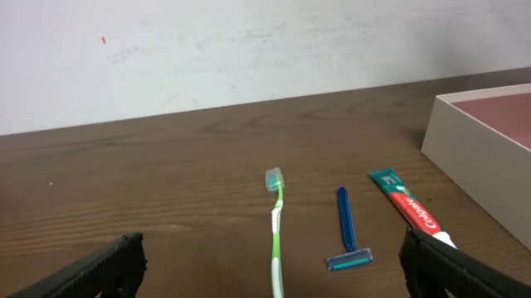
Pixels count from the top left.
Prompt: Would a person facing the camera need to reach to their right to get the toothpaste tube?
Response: no

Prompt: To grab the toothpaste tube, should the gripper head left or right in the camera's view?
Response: right

